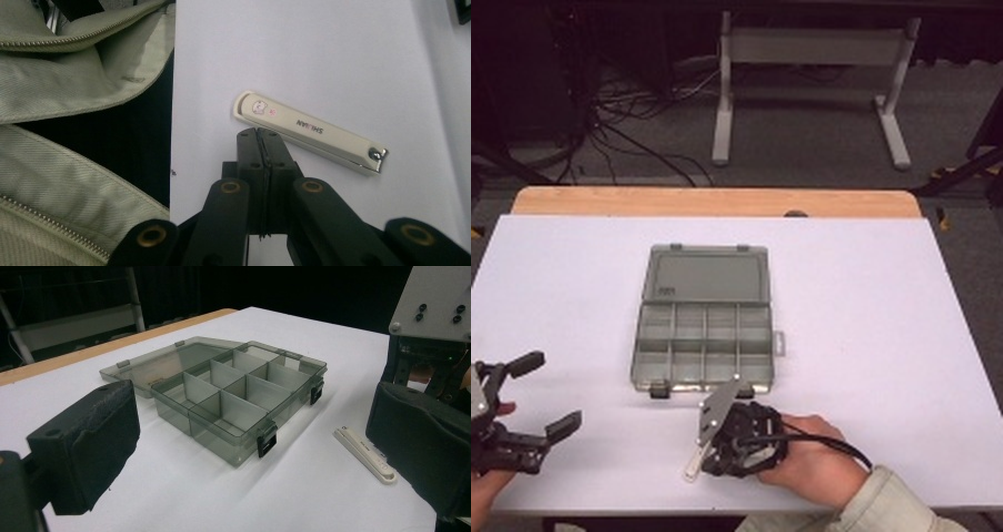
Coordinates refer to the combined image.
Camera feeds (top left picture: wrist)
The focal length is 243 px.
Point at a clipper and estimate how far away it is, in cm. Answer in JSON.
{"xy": [311, 133], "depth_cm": 10.3}
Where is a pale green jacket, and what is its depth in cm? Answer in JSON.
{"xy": [71, 67], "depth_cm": 18.0}
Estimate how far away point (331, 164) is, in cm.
11.2
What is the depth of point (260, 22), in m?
0.132
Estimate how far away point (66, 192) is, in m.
0.145
